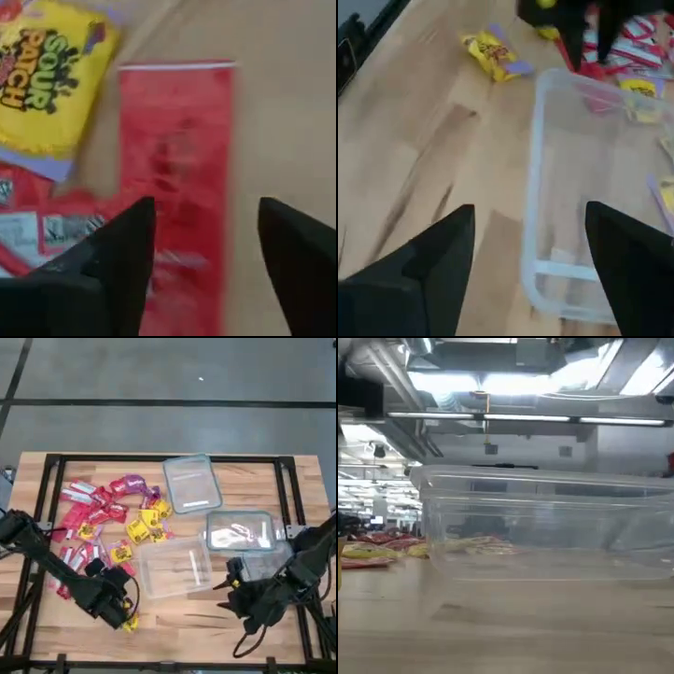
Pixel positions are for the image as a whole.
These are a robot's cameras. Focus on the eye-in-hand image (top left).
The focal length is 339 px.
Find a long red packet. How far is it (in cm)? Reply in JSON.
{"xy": [178, 159], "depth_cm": 13.7}
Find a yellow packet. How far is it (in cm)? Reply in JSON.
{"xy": [32, 75], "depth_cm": 15.4}
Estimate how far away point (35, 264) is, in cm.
14.2
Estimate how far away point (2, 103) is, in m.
0.155
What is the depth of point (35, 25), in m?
0.160
